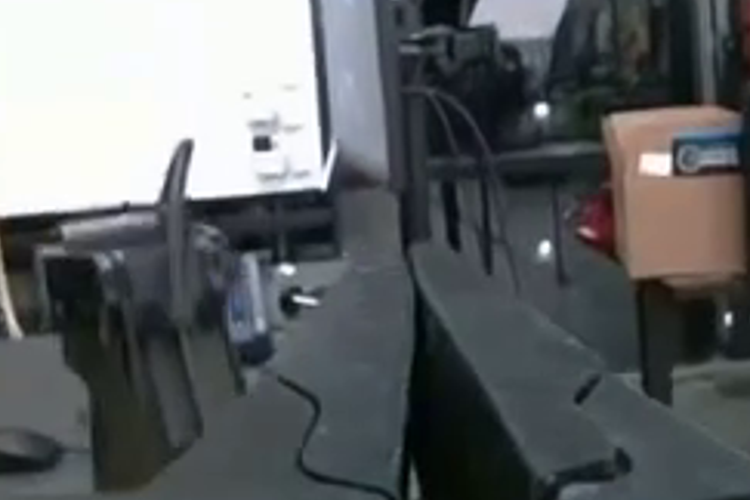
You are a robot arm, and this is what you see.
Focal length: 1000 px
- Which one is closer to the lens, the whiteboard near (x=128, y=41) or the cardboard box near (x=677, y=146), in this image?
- That's the cardboard box.
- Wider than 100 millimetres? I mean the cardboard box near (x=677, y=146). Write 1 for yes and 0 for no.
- 1
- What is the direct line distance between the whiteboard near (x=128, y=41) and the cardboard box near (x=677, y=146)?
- Close to 1742 millimetres.
